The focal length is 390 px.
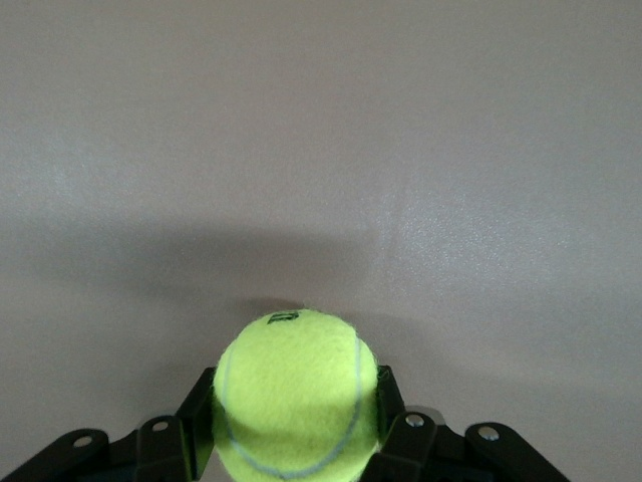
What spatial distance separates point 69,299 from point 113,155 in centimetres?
7.5

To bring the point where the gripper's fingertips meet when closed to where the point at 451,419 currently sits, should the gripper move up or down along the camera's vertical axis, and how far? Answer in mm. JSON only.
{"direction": "down", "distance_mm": 24}

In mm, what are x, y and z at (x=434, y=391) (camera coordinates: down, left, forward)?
(71, -53, 185)

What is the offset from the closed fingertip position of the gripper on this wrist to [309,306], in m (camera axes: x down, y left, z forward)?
(-0.029, -0.004, 0.023)

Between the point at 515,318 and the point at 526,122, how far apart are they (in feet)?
0.31

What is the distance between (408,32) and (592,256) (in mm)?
140

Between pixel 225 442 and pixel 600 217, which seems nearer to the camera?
pixel 225 442

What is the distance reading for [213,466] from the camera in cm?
18.5

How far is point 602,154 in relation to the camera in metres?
0.19

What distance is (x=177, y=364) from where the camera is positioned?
0.19 metres

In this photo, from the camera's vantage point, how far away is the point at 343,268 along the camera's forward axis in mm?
187

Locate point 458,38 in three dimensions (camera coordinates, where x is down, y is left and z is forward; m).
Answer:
(-0.100, -0.066, 0.189)

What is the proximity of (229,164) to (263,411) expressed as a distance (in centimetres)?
11.7

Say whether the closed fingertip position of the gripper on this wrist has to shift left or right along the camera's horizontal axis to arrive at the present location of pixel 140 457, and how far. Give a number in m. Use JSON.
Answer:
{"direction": "left", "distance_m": 0.035}

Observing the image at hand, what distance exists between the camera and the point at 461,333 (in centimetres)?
18.5

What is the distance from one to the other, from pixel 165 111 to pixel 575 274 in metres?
0.21

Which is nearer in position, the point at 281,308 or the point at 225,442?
the point at 225,442

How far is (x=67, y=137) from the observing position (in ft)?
0.63

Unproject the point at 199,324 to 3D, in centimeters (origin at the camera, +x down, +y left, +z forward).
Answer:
(4.0, 6.0, 18.8)

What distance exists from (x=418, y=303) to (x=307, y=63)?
0.424 ft

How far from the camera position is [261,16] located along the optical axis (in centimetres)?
19.2

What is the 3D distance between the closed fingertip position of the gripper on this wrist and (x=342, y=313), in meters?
0.04

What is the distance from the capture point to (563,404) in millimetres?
183

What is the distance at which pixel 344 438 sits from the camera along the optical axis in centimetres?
12.4
